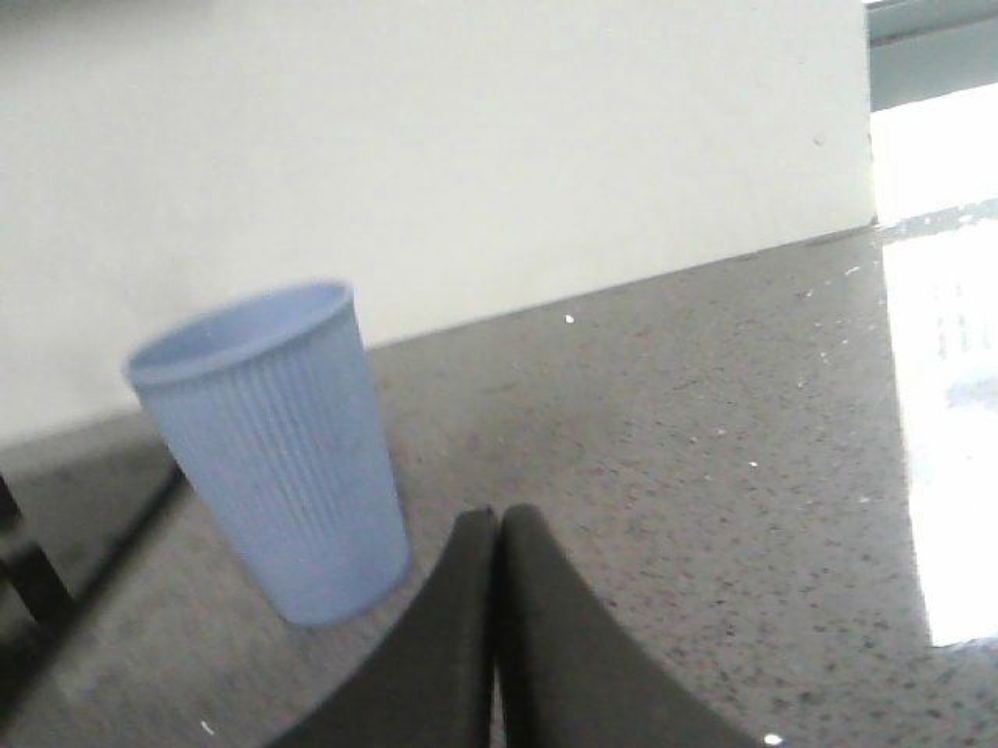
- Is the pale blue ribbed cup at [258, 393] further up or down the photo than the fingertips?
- The pale blue ribbed cup at [258, 393] is further up in the photo.
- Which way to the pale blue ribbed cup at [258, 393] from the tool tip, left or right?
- I'm going with left.
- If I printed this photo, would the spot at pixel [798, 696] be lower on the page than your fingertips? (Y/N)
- Y.
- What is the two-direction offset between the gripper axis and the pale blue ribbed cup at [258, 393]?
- Go 7.6 centimeters to the left and 2.3 centimeters down.
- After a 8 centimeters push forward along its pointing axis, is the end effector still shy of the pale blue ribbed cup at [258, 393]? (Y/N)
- Y
